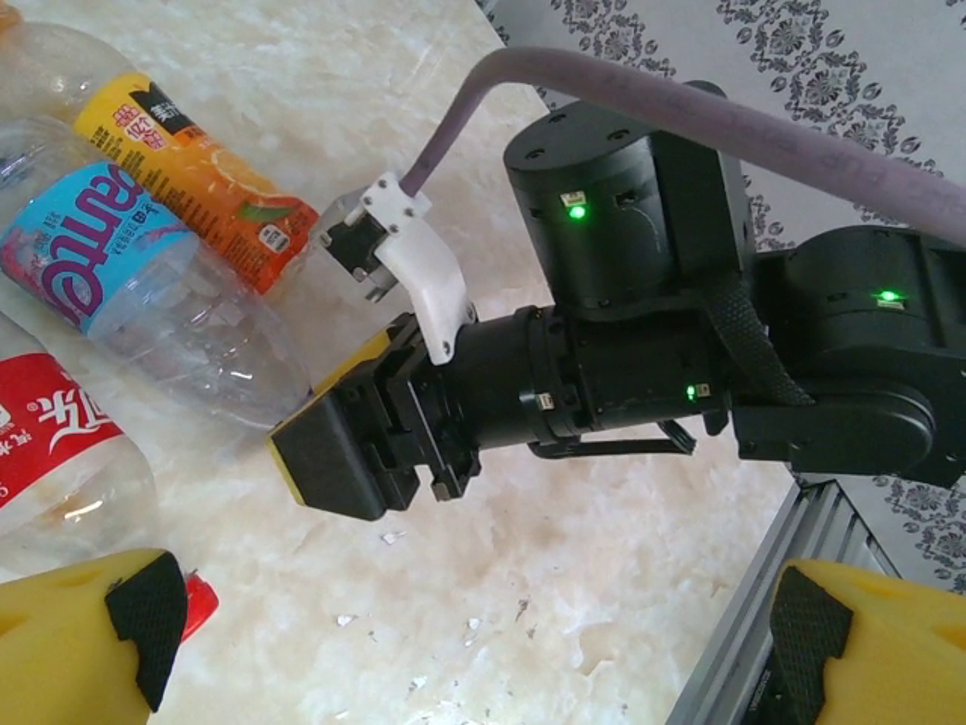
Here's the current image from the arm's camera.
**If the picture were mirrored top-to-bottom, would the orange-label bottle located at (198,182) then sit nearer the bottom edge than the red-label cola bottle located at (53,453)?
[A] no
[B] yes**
B

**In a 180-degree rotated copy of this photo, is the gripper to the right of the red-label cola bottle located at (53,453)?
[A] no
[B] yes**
A

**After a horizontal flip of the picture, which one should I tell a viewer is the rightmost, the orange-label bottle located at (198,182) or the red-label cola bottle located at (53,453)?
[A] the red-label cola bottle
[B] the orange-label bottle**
A

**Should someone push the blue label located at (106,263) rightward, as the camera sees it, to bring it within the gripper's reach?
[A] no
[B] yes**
B

